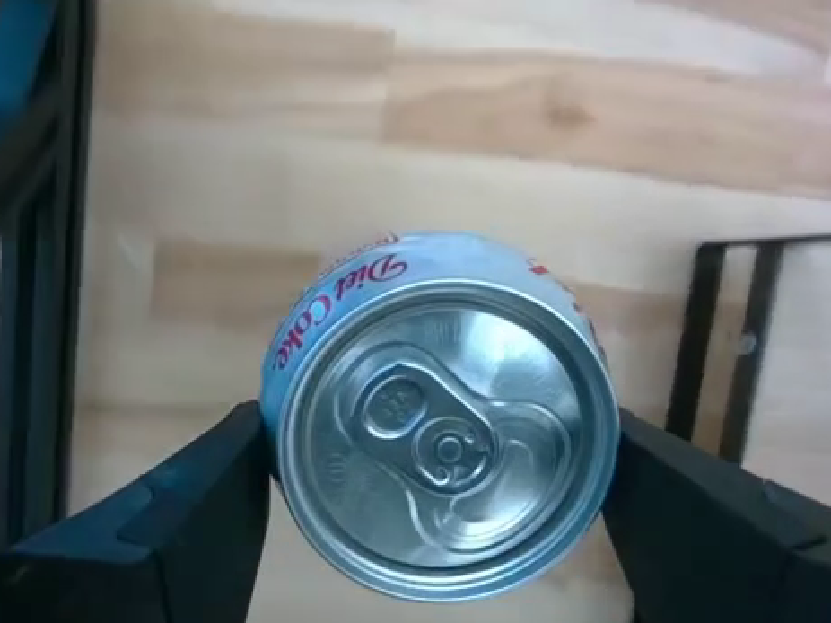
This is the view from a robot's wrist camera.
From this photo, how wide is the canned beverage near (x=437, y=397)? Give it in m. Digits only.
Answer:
0.053
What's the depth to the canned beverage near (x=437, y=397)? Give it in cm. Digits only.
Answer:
9.0
